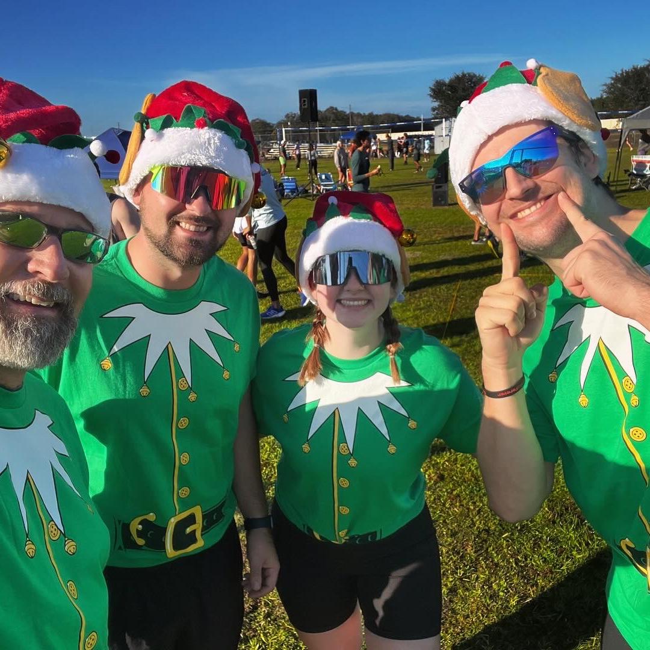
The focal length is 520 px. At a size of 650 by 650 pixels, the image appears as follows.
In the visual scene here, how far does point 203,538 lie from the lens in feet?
6.74

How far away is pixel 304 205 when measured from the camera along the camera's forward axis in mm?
18453

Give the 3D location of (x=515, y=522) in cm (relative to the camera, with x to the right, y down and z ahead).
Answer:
(67, 70, 184)

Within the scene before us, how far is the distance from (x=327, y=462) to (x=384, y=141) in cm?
5830

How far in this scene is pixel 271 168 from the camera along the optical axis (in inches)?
1361

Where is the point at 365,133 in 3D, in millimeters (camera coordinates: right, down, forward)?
(1050, -4940, 13477)

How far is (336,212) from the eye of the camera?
2.27 m

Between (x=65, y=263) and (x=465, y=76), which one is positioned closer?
(x=65, y=263)

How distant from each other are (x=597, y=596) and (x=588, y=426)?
202 centimetres

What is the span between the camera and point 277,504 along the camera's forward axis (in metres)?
2.33

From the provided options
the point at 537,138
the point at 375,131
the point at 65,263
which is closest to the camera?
the point at 65,263

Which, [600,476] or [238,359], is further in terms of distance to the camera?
[238,359]

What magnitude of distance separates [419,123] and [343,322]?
48497 millimetres

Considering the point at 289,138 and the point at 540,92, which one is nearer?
the point at 540,92

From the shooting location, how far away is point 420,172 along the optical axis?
29672 mm

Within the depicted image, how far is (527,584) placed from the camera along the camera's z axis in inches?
125

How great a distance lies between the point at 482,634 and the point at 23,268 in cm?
292

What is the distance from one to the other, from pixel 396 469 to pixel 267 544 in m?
0.68

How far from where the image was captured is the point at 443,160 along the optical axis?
239cm

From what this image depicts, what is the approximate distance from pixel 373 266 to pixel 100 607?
4.82 feet

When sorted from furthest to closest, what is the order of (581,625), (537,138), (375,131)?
(375,131) → (581,625) → (537,138)

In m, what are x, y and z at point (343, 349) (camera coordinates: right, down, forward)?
(0.08, 0.10, 2.12)

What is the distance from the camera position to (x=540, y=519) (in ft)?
12.0
